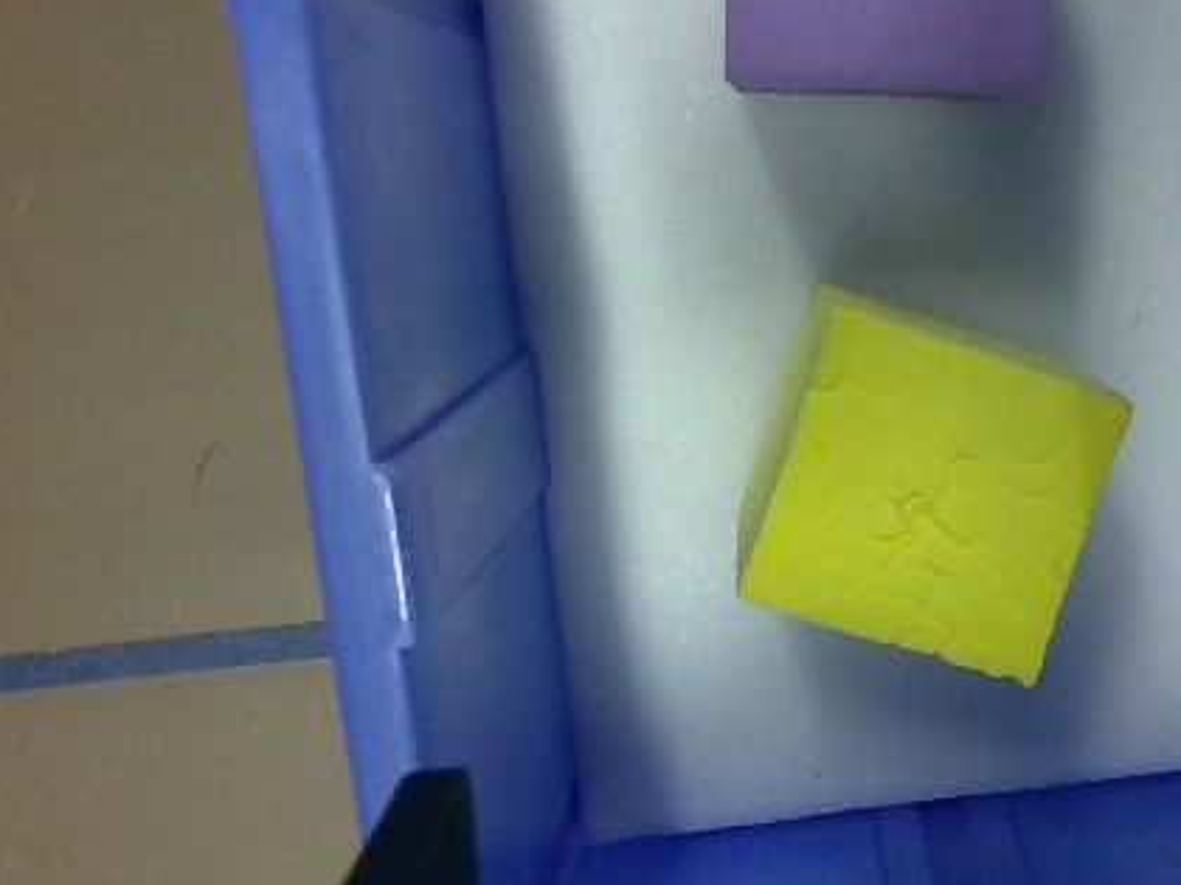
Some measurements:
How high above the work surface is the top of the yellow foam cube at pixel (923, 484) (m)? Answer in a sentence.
Measured up from the work surface, the highest point of the yellow foam cube at pixel (923, 484) is at 0.090 m.

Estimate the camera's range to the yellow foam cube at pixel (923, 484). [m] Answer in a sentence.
The camera is separated from the yellow foam cube at pixel (923, 484) by 0.244 m.

